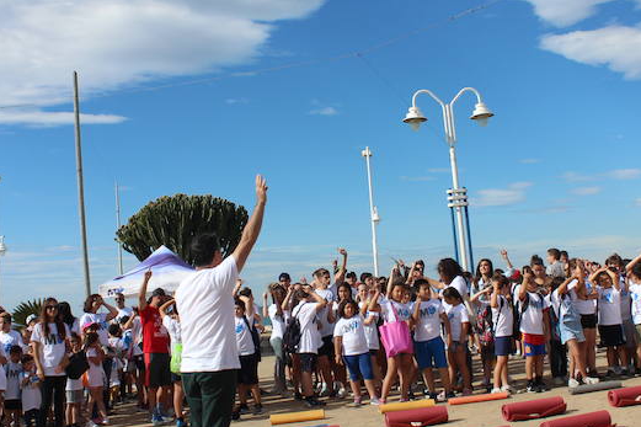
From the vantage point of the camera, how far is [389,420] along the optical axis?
29.5ft

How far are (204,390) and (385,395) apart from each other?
577 centimetres

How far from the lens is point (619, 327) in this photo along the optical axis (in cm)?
1169

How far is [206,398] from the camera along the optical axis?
5691mm

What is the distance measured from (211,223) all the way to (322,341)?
1115 inches

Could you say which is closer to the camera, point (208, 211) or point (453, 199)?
point (453, 199)

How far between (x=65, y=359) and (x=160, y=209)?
29717 mm

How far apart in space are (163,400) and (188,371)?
5.94 m

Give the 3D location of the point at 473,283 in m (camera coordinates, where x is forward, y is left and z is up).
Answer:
(14.99, -3.17, -1.45)

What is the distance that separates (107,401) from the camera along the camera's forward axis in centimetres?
1416

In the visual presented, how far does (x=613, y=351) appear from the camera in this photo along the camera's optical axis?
1198cm

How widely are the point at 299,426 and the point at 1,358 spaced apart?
14.9 feet

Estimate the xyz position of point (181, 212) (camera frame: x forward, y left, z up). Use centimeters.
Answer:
(3990, 754, 9)

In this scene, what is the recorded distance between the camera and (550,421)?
7522 mm

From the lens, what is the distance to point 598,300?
11.7 m

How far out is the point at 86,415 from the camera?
12091mm

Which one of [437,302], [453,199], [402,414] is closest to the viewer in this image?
[402,414]

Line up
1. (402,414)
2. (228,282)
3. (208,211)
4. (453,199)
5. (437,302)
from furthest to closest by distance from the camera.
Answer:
(208,211) > (453,199) > (437,302) > (402,414) > (228,282)

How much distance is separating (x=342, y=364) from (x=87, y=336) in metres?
4.15

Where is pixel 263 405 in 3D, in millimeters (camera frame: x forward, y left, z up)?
(12555, 948, -3246)

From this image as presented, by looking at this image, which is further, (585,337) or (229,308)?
(585,337)

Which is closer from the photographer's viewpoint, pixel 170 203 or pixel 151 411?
pixel 151 411

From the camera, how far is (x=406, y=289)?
1100 cm
